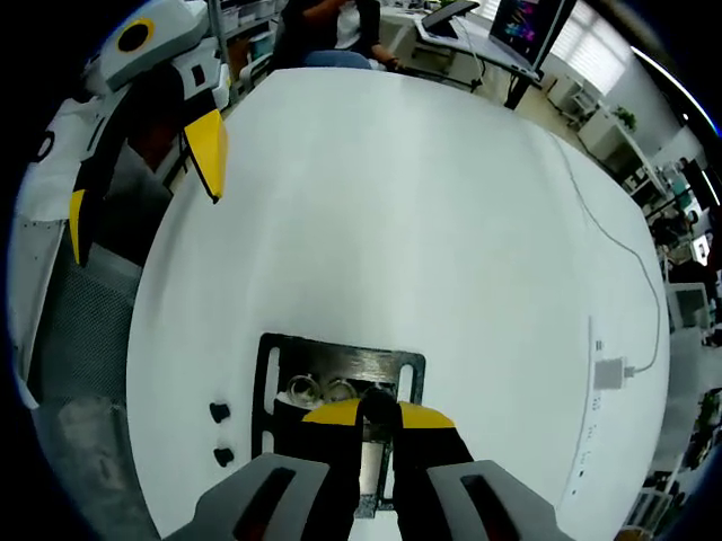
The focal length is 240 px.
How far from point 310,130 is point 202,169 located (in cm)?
22.9

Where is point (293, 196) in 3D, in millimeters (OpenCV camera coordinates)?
(-78, -91, 223)

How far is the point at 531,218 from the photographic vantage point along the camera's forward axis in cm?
25.5

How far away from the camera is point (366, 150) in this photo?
25.1cm

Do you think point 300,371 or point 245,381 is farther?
point 245,381

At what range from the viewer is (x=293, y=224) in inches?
8.43

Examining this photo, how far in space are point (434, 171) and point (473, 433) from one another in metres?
0.282

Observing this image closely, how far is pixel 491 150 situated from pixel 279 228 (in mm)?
313

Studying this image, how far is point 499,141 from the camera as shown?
29.5cm

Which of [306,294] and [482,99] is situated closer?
[306,294]

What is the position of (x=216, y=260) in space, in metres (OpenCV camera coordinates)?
(-0.149, -0.025, 0.196)

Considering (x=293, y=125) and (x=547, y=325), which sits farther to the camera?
(x=293, y=125)

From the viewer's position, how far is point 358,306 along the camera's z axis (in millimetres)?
199

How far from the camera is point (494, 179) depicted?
26.4cm

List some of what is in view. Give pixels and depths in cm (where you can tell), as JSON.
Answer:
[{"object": "dark rubber stopper", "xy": [377, 407]}, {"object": "vials", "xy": [304, 390], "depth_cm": 13.5}]

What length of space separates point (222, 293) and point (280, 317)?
6.2 centimetres

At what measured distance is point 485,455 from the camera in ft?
0.562

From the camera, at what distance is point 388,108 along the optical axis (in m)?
0.284
